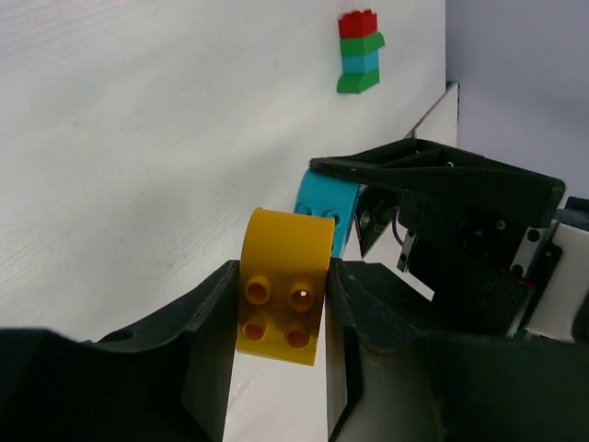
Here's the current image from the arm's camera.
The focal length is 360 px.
**Question:** I'm wondering how far the spot at pixel (224,53) is from the spot at pixel (172,288).
(A) 45.8 cm
(B) 21.2 cm
**Answer:** B

**Question:** Now find how far the spot at pixel (307,401) is from the spot at pixel (455,389).
(A) 106.1 cm
(B) 63.0 cm
**Answer:** B

**Question:** please estimate depth for the spot at pixel (455,389)
(A) 2.2 cm
(B) 3.3 cm
**Answer:** B

**Question:** Estimate the distance between the camera and the spot at pixel (182,61).
(A) 27.8 cm
(B) 19.2 cm
**Answer:** A

**Question:** How far is the spot at pixel (172,288) from me, looking through this camera?
(A) 92.9 cm
(B) 33.1 cm
(C) 55.4 cm
**Answer:** B

